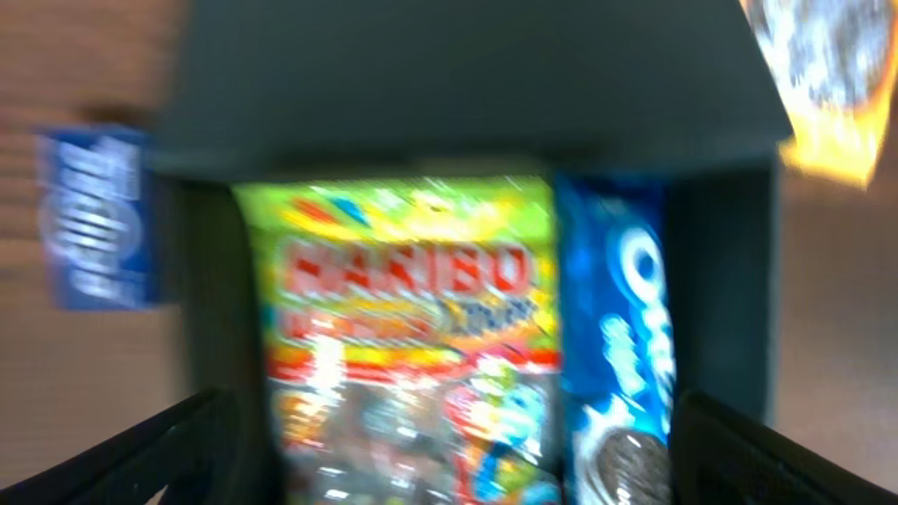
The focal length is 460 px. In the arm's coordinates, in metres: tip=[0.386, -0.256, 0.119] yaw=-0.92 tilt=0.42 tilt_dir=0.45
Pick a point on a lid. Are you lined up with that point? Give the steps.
Lid: at (477, 70)
Where the gripper would land: (428, 320)
Error right in the image ≈ 0.012 m
Error up in the image ≈ 0.089 m
Image right, in the arm's axes = (cos(yaw), sin(yaw)) = (cos(-0.92), sin(-0.92)) = (0.606, -0.796)
Image up, in the arm's axes = (-sin(yaw), cos(yaw)) = (0.796, 0.606)
Move = error right × image right + error up × image up = 0.012 × (0.606, -0.796) + 0.089 × (0.796, 0.606) = (0.078, 0.044) m
Target = tip + move = (0.386, -0.256) + (0.078, 0.044) = (0.464, -0.212) m
Length of the move = √(0.078² + 0.044²) = 0.090 m
Lined up (within 0.02 m)? 0.090 ≥ 0.02, so no
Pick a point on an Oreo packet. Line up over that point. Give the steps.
Oreo packet: at (618, 337)
Where the gripper would land: (428, 320)
Error right in the image ≈ 0.075 m
Error up in the image ≈ -0.003 m
Image right, in the arm's axes = (cos(yaw), sin(yaw)) = (cos(-0.92), sin(-0.92)) = (0.606, -0.796)
Image up, in the arm's axes = (-sin(yaw), cos(yaw)) = (0.796, 0.606)
Move = error right × image right + error up × image up = 0.075 × (0.606, -0.796) + (-0.003) × (0.796, 0.606) = (0.043, -0.062) m
Target = tip + move = (0.386, -0.256) + (0.043, -0.062) = (0.429, -0.318) m
Length of the move = √(0.043² + (-0.062)²) = 0.075 m
Lined up already (within 0.02 m)? 0.075 ≥ 0.02, so no
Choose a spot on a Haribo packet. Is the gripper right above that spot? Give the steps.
Haribo packet: at (401, 323)
Where the gripper would land: (428, 320)
Error right in the image ≈ -0.011 m
Error up in the image ≈ -0.002 m
Image right, in the arm's axes = (cos(yaw), sin(yaw)) = (cos(-0.92), sin(-0.92)) = (0.606, -0.796)
Image up, in the arm's axes = (-sin(yaw), cos(yaw)) = (0.796, 0.606)
Move = error right × image right + error up × image up = -0.011 × (0.606, -0.796) + (-0.002) × (0.796, 0.606) = (-0.008, 0.008) m
Target = tip + move = (0.386, -0.256) + (-0.008, 0.008) = (0.378, -0.248) m
Length of the move = √((-0.008)² + 0.008²) = 0.011 m
Lined up (within 0.02 m)? 0.011 < 0.02, so yes
